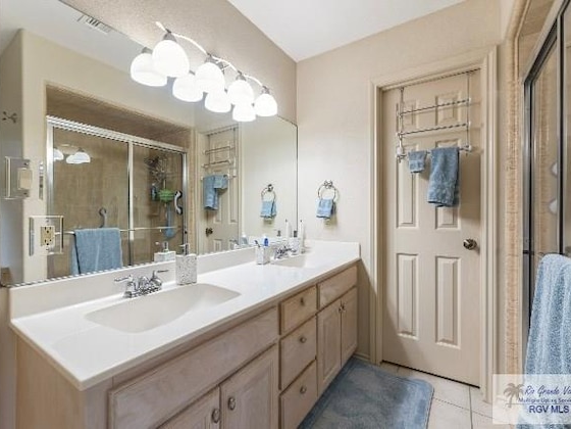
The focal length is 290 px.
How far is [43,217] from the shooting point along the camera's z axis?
100 centimetres

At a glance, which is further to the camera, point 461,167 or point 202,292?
point 461,167

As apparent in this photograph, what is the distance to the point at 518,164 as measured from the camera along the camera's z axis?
1597mm

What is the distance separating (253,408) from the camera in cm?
107

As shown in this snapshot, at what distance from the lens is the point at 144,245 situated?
4.31 ft

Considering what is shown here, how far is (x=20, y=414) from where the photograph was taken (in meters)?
0.87

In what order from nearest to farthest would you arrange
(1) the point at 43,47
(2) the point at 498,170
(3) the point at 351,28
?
(1) the point at 43,47 < (2) the point at 498,170 < (3) the point at 351,28

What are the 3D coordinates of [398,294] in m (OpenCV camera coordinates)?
(0.79, 0.56, 2.06)

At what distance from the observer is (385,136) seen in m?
2.09

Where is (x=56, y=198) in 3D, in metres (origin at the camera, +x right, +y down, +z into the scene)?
(-0.82, -0.06, 1.04)

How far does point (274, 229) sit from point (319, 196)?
44 cm

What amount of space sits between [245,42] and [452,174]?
1.52 meters

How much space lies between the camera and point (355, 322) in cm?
207

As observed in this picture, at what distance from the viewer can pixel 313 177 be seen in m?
2.30

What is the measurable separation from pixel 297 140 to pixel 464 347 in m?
1.85

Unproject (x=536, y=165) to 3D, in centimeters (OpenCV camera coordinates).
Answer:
(126, -24, 148)

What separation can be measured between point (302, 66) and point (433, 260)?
5.79 ft

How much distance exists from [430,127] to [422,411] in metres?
1.68

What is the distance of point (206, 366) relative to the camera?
2.87 ft

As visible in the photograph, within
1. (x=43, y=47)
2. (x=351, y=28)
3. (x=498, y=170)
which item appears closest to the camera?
(x=43, y=47)

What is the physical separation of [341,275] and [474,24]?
168 centimetres

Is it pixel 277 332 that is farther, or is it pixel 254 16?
pixel 254 16
